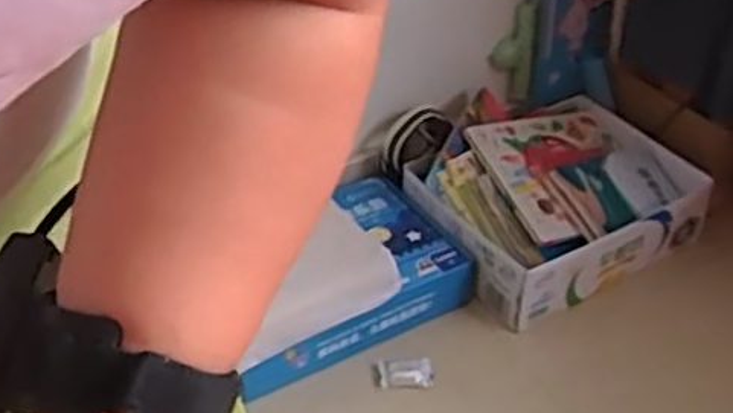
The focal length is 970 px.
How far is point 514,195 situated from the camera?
132.6 cm

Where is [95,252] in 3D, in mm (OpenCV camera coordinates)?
(-89, 15, 320)

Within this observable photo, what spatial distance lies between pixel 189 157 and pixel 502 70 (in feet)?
4.012

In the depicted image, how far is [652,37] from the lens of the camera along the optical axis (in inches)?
56.48

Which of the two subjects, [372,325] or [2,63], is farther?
[372,325]

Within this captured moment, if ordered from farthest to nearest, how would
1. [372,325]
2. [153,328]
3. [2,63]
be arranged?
[372,325] → [153,328] → [2,63]

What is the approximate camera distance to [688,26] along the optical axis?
1367 mm

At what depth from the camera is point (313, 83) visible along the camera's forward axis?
0.313 metres

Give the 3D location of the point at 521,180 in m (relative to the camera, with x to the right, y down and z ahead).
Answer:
(0.214, -0.036, 1.336)

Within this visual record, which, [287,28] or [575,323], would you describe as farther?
[575,323]

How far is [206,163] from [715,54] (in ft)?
3.896

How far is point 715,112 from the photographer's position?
1370 mm

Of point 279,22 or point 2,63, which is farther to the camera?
point 279,22

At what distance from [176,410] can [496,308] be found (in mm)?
989

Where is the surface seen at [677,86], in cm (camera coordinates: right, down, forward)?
(45.8, -17.7, 142.5)

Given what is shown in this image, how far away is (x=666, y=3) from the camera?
54.58 inches

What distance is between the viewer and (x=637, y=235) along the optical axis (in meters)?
1.288

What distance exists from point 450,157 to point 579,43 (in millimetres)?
344

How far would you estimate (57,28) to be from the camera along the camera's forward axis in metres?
0.220

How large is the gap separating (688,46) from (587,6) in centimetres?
19.1

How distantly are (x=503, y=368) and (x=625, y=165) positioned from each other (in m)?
0.377

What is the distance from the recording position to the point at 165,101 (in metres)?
0.303

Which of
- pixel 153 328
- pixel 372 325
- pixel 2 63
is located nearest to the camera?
pixel 2 63
